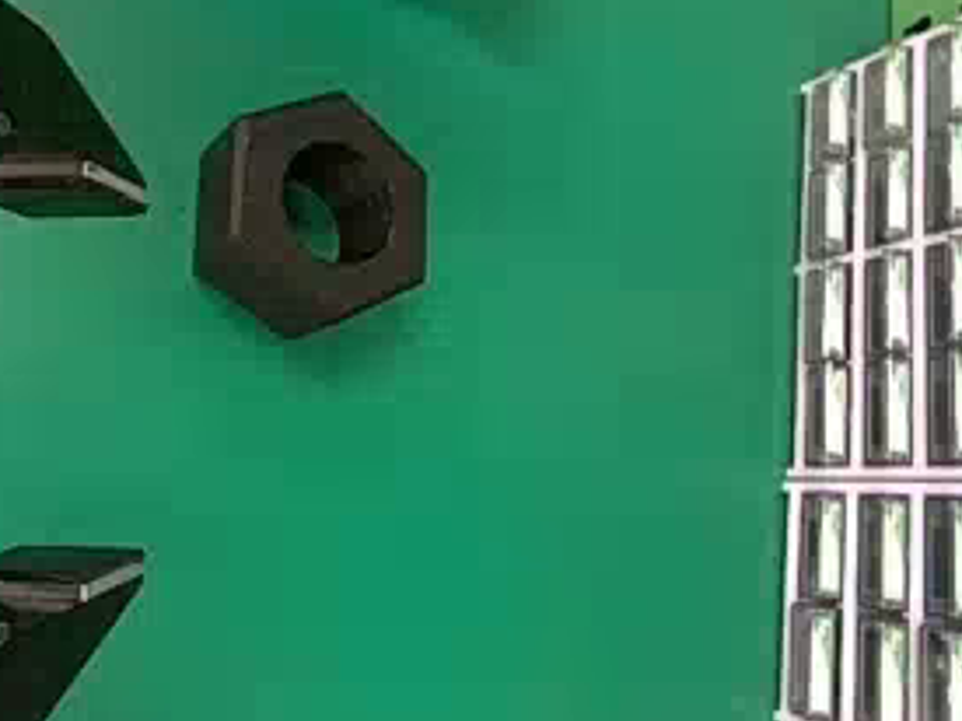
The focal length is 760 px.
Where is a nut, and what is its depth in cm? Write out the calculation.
Location: (313, 145)
Opposite edges: (311, 99), (311, 330)
Apparent span = 330 − 99 = 231 px
Actual span ≈ 9.1 cm
Distance from the camera = focal length × actual span ÷ apparent span = 760 × 9.1 ÷ 231 = 29.9 cm
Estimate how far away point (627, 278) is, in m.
0.480
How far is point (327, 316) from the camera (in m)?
0.298
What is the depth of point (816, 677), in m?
0.510
